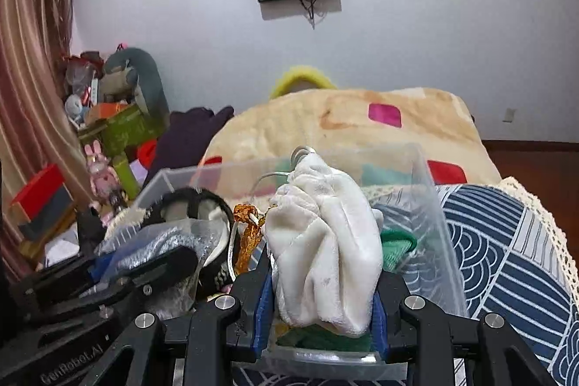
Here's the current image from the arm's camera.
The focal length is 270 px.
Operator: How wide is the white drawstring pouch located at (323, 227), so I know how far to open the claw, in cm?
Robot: That'd be about 4.4 cm.
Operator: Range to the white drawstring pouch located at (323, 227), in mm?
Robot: The white drawstring pouch located at (323, 227) sits about 94 mm away.
